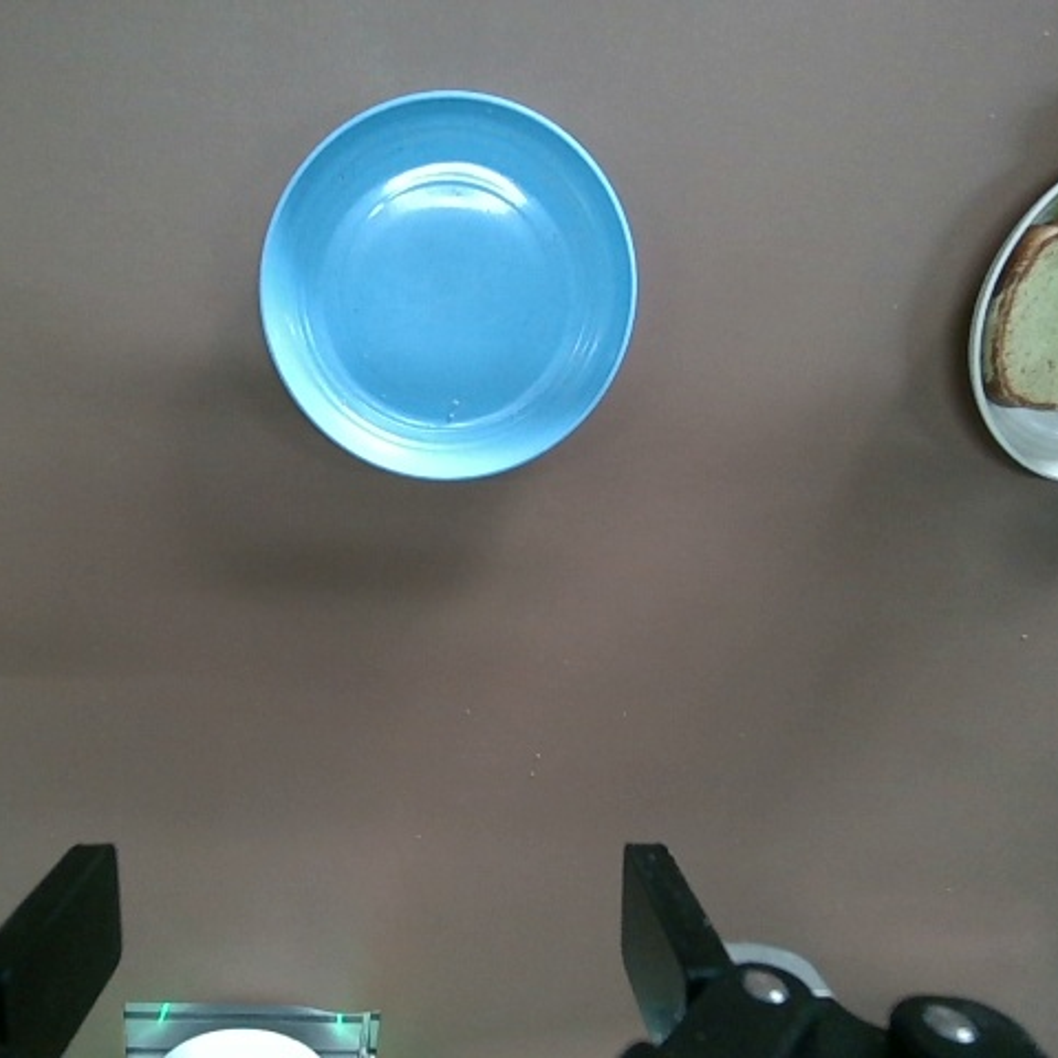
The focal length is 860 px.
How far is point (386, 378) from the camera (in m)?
0.483
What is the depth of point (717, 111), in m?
0.449
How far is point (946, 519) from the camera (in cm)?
54.5
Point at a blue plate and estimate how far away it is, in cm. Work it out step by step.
Location: (448, 270)
Edges: (448, 91), (448, 477)
Span in the image = 477 − 91 = 386 px
Physical span ≈ 19.9 cm
Depth = focal length × physical span / span in the image = 860 × 19.9 / 386 = 44.3 cm
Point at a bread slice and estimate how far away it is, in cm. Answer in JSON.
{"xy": [1030, 373], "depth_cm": 48.6}
